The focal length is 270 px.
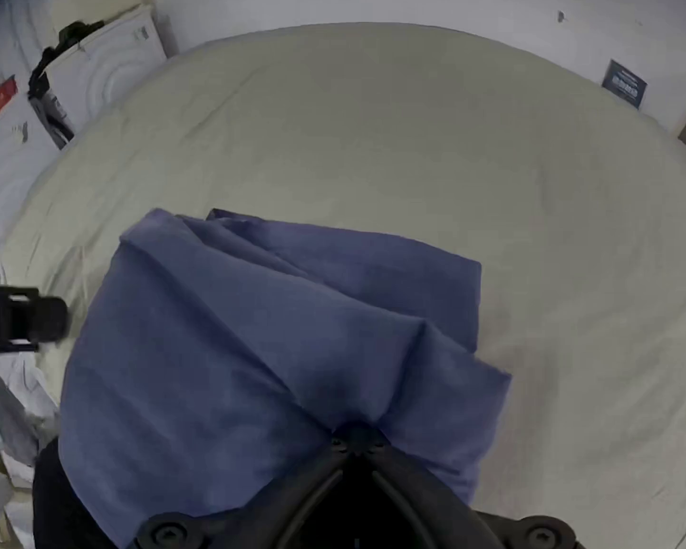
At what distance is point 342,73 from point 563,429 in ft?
1.352

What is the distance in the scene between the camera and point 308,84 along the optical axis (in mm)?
280

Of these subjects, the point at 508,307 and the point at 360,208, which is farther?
the point at 360,208

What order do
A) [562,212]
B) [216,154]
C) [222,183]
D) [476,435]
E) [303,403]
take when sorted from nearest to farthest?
[476,435] → [303,403] → [562,212] → [222,183] → [216,154]

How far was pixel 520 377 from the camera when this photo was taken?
0.111 m

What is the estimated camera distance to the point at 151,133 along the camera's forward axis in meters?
0.294

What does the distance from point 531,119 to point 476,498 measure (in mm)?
353

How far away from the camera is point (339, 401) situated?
0.117 meters

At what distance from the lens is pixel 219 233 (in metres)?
0.163

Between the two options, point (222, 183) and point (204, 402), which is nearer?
point (204, 402)

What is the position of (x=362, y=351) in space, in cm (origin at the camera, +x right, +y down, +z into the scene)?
(0.9, 3.6, 12.1)

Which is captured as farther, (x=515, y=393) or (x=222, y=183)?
(x=222, y=183)

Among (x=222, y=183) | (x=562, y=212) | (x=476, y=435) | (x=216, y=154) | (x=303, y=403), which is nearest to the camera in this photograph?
(x=476, y=435)

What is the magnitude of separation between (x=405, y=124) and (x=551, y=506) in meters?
0.296

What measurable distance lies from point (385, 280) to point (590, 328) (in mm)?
133

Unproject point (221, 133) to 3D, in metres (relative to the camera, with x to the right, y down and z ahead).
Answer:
(-0.126, -0.149, 0.243)

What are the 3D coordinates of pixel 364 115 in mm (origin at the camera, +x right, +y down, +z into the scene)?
(18, -150, 227)

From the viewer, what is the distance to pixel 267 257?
0.153 metres

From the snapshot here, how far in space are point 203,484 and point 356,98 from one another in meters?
0.352

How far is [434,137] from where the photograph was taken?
20.4cm

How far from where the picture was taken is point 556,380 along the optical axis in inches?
4.19

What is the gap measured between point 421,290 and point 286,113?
227 millimetres

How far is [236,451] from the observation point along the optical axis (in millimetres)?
121
